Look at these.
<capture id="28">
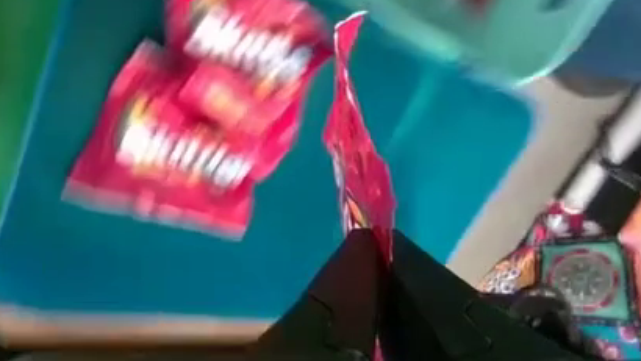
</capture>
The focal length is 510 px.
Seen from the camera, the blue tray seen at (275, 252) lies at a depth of 261 millimeters.
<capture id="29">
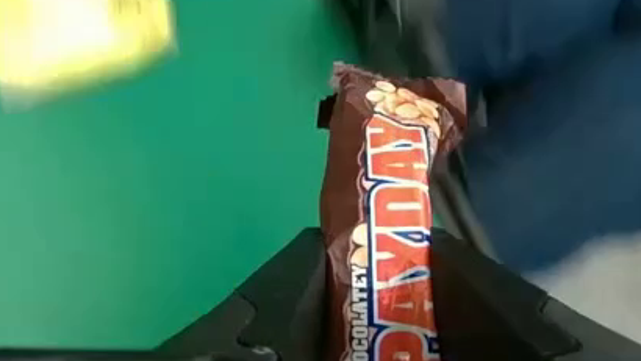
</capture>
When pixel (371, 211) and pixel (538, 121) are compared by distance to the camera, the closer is pixel (371, 211).
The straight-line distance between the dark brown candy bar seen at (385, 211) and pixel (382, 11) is 149 millimeters.
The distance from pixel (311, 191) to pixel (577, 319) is 173 millimeters.
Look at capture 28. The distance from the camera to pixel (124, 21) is 185 millimeters.
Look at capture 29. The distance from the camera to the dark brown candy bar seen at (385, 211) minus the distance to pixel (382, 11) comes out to -125 millimeters.
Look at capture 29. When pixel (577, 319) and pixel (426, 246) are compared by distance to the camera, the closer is pixel (577, 319).
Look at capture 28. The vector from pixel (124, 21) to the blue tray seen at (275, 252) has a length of 133 millimeters.
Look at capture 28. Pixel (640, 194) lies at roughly 1718 millimeters from the camera.
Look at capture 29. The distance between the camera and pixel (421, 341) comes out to 86 millimeters.
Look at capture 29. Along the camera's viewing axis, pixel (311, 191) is 234 millimeters out.
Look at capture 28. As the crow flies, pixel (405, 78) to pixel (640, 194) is 1799 millimeters.
